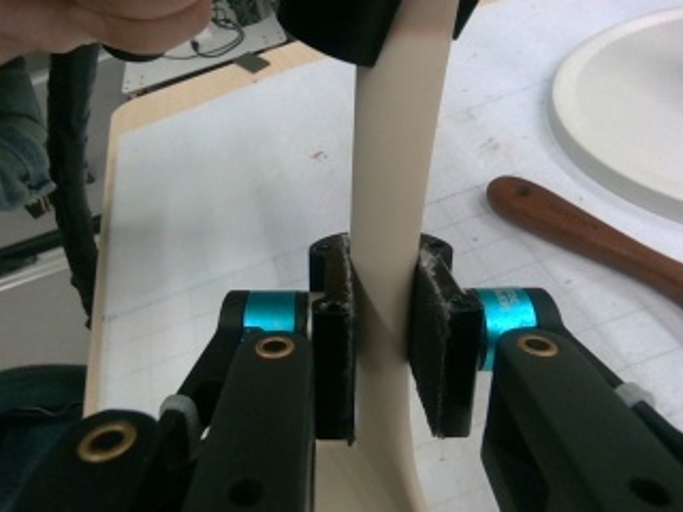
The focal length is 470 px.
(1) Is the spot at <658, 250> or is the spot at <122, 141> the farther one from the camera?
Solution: The spot at <122, 141>.
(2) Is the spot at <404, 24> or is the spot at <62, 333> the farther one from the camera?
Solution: The spot at <62, 333>.
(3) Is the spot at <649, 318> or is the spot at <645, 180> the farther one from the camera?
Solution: The spot at <645, 180>.
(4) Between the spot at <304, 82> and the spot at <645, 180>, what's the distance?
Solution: 25.8 centimetres.
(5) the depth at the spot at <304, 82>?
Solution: 37.9 centimetres.
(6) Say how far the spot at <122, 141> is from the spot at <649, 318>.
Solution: 37.7 centimetres.
